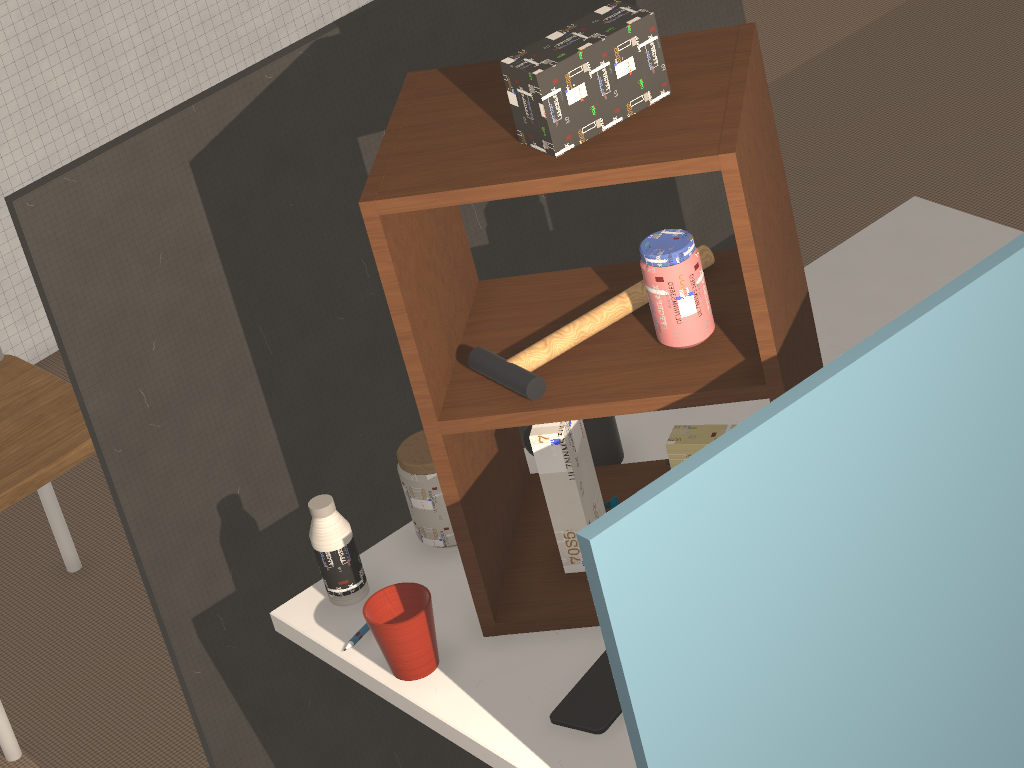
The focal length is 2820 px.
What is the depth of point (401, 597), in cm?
318.0
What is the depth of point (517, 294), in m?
3.248
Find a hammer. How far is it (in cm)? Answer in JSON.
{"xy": [561, 340], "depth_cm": 309.7}
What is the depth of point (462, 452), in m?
3.137
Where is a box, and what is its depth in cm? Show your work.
Pixel: (586, 77)
Edge pixels: (514, 116), (659, 39)
Size in pixels = √((659 − 514)² + (116 − 39)²) = 164 px
Physical size ≈ 17.1 cm
Depth = focal length × physical size ÷ size in pixels = 2820 × 17.1 ÷ 164 = 294.0 cm
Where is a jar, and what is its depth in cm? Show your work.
Pixel: (676, 288)
Edge pixels: (663, 230), (689, 346)
Size in pixels = √((689 − 663)² + (346 − 230)²) = 119 px
Physical size ≈ 12.9 cm
Depth = focal length × physical size ÷ size in pixels = 2820 × 12.9 ÷ 119 = 305.7 cm
